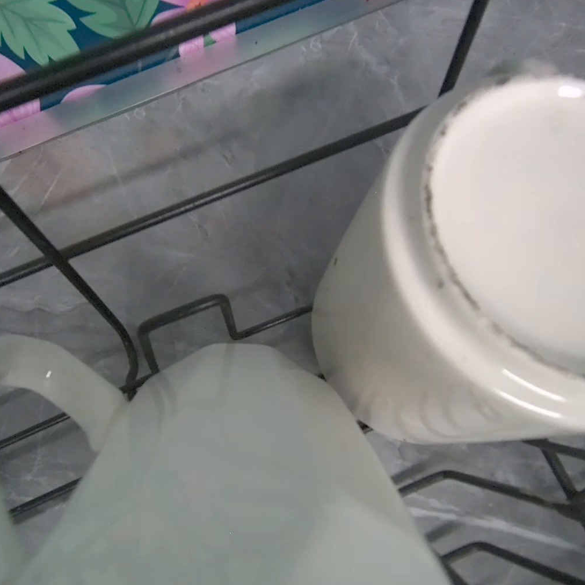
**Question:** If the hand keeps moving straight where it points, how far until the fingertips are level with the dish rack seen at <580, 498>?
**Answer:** 5.8 cm

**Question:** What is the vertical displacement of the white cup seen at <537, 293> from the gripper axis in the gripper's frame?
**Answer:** 6.5 cm up

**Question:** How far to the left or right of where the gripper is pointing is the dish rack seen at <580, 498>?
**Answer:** 14.6 cm right

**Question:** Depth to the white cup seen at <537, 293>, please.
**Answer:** 6.4 cm

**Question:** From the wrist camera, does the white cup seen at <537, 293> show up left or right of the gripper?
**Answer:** Right

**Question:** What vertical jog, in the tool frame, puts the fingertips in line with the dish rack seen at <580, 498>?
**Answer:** 4.6 cm down

